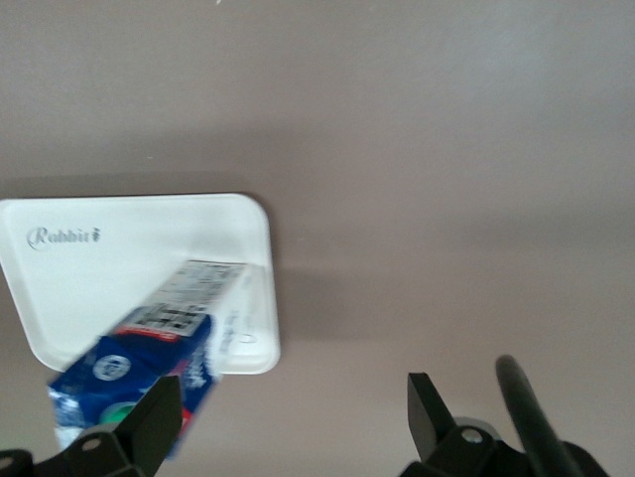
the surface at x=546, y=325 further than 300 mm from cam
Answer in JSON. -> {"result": true}
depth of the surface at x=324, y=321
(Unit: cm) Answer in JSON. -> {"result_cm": 44.1}
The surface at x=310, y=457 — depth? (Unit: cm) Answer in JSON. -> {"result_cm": 51.6}
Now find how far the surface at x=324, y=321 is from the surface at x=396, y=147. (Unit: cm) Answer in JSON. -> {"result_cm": 20.7}
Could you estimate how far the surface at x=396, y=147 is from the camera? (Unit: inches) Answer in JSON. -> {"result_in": 14.5}
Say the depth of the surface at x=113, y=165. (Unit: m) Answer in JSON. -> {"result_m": 0.392}
